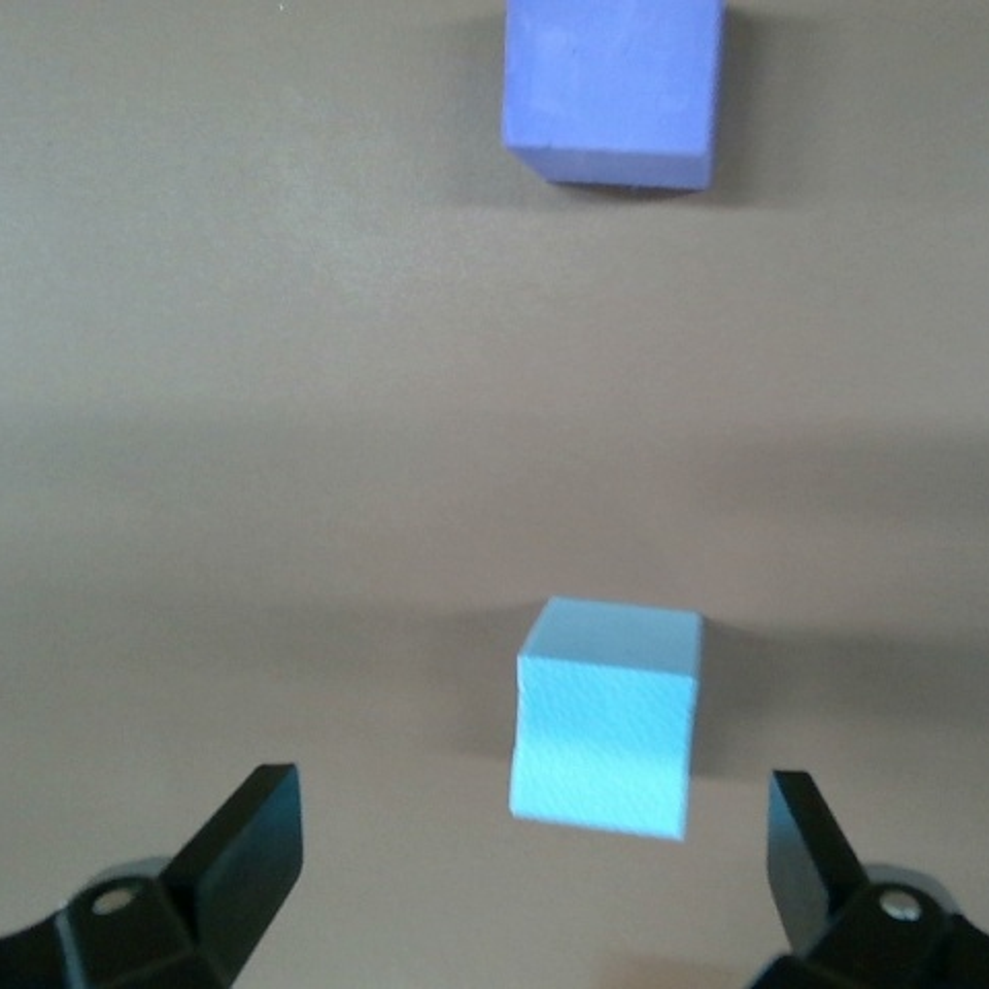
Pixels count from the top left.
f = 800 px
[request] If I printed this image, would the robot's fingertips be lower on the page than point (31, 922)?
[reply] No.
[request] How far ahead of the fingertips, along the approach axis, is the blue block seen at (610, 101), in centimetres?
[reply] 8.4
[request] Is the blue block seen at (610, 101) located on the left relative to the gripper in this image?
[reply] No.
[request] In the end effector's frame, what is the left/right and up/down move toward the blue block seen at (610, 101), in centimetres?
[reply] 1.6 right / 16.5 up
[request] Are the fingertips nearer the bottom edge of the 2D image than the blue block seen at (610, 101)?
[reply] Yes.
